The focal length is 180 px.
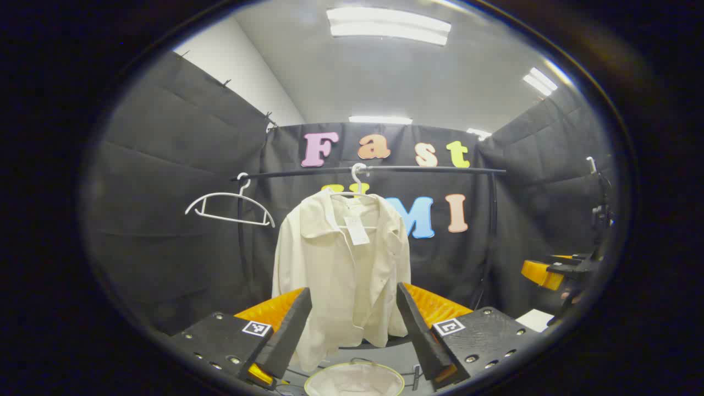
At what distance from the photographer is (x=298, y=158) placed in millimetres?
1269

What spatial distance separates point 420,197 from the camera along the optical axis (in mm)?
1151

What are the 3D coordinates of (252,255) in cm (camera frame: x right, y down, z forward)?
(-68.5, 42.3, 102.5)

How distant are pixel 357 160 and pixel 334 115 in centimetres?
180.8

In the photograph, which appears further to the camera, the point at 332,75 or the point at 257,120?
the point at 332,75

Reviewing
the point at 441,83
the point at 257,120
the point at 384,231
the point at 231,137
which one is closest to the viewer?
the point at 384,231

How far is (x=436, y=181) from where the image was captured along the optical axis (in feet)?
3.807

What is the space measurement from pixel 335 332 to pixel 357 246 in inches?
12.89

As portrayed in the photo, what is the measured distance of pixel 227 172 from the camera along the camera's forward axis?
2.955 feet

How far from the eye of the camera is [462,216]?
1.088 m

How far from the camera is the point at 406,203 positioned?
1.153 metres

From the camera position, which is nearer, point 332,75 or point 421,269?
point 421,269

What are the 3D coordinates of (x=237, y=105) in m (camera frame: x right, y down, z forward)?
(-0.871, -0.838, 0.944)

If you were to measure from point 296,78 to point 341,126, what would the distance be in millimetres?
1352

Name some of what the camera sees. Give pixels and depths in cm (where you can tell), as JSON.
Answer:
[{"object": "laundry hamper", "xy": [355, 379]}, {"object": "black rail", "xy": [374, 170], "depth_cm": 49.4}, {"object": "empty white hanger", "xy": [230, 208]}, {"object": "cream shirt", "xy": [342, 275], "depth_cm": 39.3}]

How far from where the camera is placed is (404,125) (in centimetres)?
132.3

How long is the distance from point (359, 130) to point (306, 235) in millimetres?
1223

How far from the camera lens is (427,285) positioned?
102.2 centimetres
